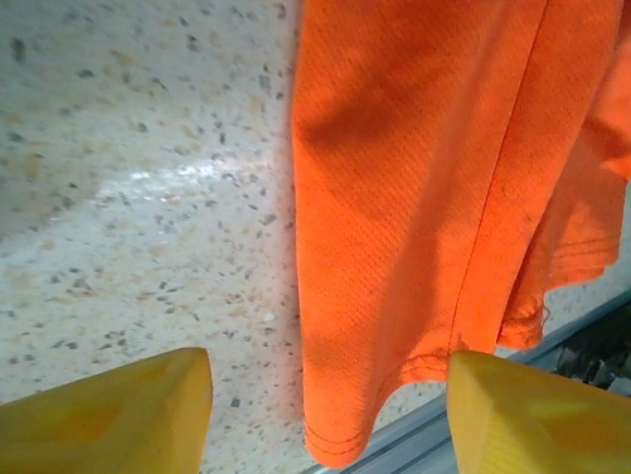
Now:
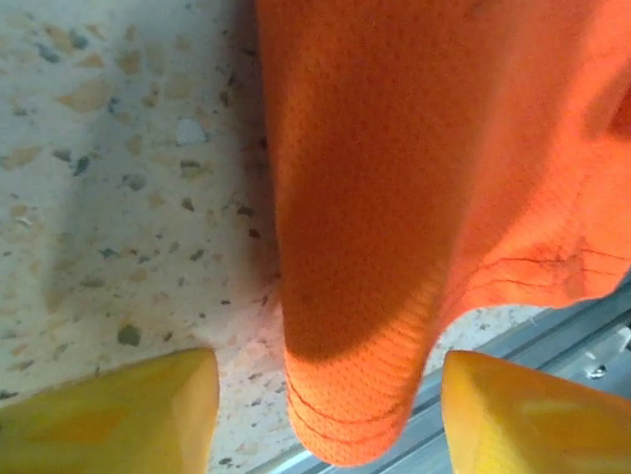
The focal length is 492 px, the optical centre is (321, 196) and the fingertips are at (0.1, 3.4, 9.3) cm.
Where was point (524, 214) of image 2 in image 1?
[424, 335]
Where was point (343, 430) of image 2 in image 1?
[332, 447]
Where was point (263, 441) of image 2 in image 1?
[290, 464]
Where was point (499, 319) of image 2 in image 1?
[431, 388]
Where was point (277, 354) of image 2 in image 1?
[299, 411]
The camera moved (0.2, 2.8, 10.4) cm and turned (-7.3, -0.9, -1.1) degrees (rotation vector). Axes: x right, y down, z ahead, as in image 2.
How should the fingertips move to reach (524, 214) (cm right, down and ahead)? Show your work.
In image 1: (424, 335)
Lens distortion: small
Corrected for the turn = (424, 335) rotated by (7.3, 0.9, 1.1) degrees = (427, 272)
Disparity in x = 427 - 524 = -97 px
Pixels from centre = 427 - 321 = 106 px
Depth = (focal length * move right - pixels from centre * move ahead) / disparity = (492 * 0.2 - 106 * 10.4) / (-97) = (98.4 - 1102.4) / (-97) = -1004 / (-97) = 10.4 cm
Right of the camera = (x - centre x) * depth / focal length = (524 - 321) * 10.4 / 492 = 4.3 cm
Down from the camera = (y - centre y) * depth / focal length = (214 - 196) * 10.4 / 492 = 0.4 cm
From the fingertips = (right, down, depth) - fingertips = (4.3, 0.4, 10.4) - (0.1, 3.4, 9.3) = (4.2, -3.0, 1.1) cm
Between the fingers? no
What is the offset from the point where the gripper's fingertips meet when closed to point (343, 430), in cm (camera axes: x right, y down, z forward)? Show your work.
In image 1: (332, 447)
Lens distortion: small
Corrected for the turn = (332, 447) rotated by (7.3, 0.9, 1.1) degrees = (335, 373)
Disparity in y = 373 - 430 = -57 px
Pixels from centre = 373 - 196 = 177 px
Depth = (focal length * move down - pixels from centre * move ahead) / disparity = (492 * 2.8 - 177 * 10.4) / (-57) = (1377.6 - 1840.8) / (-57) = -463.2 / (-57) = 8.1 cm
Right of the camera = (x - centre x) * depth / focal length = (343 - 321) * 8.1 / 492 = 0.4 cm
Down from the camera = (y - centre y) * depth / focal length = (430 - 196) * 8.1 / 492 = 3.9 cm
From the fingertips = (right, down, depth) - fingertips = (0.4, 3.9, 8.1) - (0.1, 3.4, 9.3) = (0.3, 0.5, -1.2) cm
Between the fingers? yes
